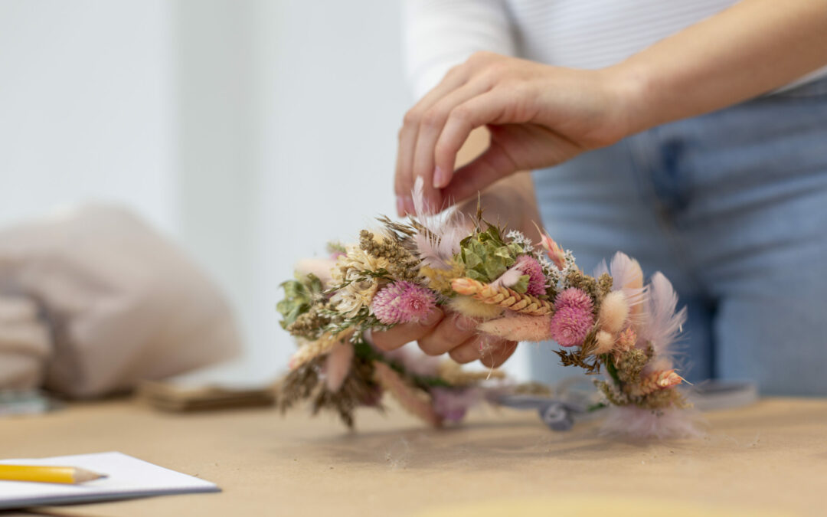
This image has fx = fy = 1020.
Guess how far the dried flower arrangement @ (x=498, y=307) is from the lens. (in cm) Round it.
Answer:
59
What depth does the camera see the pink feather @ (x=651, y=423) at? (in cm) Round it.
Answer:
66
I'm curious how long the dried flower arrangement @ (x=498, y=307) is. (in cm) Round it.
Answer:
24
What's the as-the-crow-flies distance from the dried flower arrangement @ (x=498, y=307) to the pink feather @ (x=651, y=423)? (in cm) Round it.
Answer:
14
